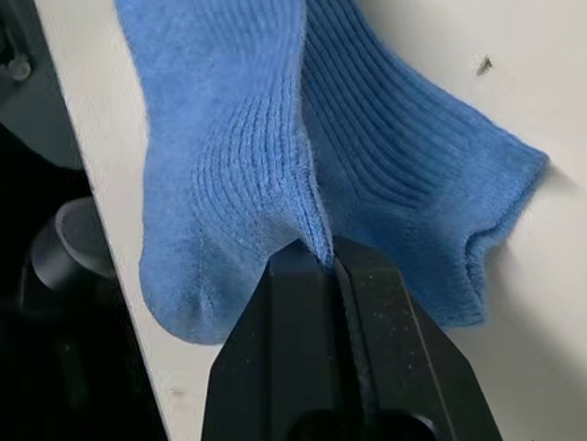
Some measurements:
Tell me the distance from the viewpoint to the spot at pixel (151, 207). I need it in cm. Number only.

14.6

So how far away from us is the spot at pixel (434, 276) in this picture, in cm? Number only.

13.6

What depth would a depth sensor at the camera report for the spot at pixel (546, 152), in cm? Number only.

14.8

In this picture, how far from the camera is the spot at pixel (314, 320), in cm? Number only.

6.7

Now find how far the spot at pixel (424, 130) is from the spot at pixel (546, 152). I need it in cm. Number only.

3.5

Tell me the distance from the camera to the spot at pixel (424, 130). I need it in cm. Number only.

15.1

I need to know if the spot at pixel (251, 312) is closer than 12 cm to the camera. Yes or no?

yes

